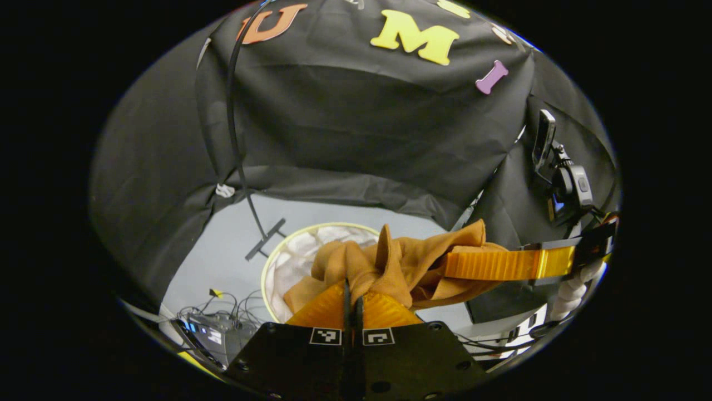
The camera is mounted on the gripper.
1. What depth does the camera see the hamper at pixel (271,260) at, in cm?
Its depth is about 37.3 cm.
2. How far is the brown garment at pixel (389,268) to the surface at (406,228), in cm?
roughly 91.7 cm
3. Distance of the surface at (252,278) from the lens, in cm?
It's about 66.0 cm away.
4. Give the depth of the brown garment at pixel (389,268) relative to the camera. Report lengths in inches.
Somewhere near 4.9 in.
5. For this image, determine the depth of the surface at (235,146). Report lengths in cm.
I'd say 36.8 cm.
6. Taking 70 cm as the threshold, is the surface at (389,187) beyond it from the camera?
Yep.
